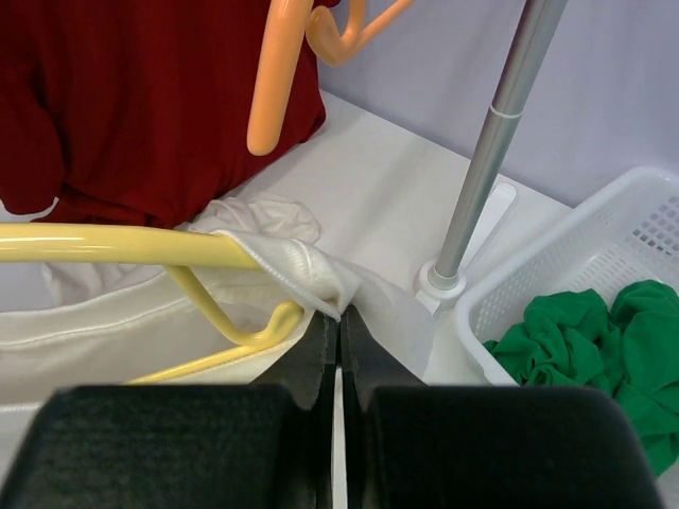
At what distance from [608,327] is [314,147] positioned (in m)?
0.437

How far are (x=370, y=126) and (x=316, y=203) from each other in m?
0.174

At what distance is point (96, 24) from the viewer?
1.166 feet

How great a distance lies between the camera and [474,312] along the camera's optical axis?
1.259 feet

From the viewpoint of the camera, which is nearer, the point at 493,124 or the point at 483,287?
the point at 493,124

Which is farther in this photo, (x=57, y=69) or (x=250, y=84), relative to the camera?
(x=250, y=84)

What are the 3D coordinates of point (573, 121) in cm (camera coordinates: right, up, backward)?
(27.7, 16.6, -49.6)

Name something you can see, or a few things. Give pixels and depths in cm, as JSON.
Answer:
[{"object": "yellow bar", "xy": [117, 245], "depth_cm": 10.4}]

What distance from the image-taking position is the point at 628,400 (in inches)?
13.23

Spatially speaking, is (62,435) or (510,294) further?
(510,294)

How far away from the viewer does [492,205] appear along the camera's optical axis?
55.1 cm

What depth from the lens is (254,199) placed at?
0.552m

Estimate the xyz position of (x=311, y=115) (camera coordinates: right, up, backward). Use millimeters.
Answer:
(-45, 199, -574)

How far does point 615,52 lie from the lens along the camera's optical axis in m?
0.422

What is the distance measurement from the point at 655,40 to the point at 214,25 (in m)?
0.431

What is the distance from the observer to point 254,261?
0.120m

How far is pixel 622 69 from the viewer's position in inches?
16.90

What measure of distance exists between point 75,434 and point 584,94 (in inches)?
22.20
